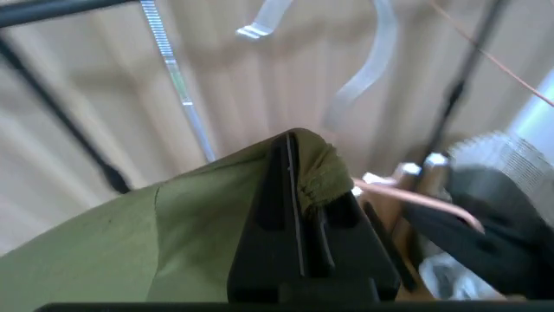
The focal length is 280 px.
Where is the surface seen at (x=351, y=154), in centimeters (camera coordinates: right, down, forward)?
(27.9, 0.2, 100.6)

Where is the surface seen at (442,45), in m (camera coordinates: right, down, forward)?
(0.445, -0.286, 0.730)

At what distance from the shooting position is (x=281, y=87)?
0.697 m

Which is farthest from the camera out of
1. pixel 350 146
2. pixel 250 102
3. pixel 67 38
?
pixel 350 146

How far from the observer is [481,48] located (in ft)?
2.494

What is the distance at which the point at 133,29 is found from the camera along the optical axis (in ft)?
1.620

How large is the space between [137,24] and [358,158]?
2.678ft

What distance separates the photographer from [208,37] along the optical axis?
0.549 meters

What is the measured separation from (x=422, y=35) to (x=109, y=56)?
27.95 inches

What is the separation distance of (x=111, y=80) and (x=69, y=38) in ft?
0.319

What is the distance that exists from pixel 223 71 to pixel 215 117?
0.424 feet

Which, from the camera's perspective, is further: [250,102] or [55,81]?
[250,102]

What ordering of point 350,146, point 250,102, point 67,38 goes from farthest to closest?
point 350,146 > point 250,102 > point 67,38

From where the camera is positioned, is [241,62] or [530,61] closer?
[241,62]

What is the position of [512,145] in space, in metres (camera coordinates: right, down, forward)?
(0.728, -0.026, 0.839)

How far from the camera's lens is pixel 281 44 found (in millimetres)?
606

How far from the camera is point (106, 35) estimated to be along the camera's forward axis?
495 mm

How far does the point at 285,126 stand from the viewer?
31.89 inches

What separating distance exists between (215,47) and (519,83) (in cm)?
102.5

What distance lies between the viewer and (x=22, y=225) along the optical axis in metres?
0.821

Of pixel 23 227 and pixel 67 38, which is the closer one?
pixel 67 38

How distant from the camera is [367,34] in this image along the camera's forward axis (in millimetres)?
649

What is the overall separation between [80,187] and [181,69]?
0.479 m
